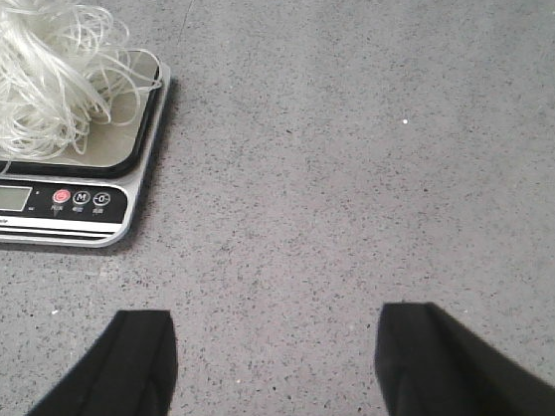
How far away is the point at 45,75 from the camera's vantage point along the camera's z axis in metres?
0.33

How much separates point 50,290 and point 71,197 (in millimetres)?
67

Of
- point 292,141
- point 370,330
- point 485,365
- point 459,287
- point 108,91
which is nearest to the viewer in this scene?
point 485,365

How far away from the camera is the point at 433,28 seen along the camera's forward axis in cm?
54.5

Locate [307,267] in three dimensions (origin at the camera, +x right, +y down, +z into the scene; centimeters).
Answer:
(2.2, 4.2, 35.1)

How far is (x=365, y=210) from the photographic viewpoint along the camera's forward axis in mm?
386

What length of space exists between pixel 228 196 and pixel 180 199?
0.04 metres

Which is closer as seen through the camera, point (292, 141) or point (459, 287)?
point (459, 287)

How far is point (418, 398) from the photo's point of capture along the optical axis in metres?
0.08

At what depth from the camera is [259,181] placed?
15.68 inches

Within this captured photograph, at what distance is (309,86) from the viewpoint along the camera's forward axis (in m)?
0.48

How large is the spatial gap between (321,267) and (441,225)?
0.334 ft

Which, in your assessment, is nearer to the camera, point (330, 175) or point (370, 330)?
point (370, 330)

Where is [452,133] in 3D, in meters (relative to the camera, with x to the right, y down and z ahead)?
(0.155, -0.066, 0.443)

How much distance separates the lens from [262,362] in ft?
1.01

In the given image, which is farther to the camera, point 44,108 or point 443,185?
point 443,185

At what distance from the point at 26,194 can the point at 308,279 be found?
21.2 cm

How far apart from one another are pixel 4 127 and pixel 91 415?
0.33m

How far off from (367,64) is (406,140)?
0.11m

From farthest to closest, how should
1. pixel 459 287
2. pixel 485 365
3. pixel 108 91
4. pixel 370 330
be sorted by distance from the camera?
1. pixel 108 91
2. pixel 459 287
3. pixel 370 330
4. pixel 485 365

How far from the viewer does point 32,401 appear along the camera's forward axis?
11.29 inches

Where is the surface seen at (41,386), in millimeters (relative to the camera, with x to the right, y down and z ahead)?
(-141, 107, 292)

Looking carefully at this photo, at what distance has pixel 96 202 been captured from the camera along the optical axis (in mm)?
350
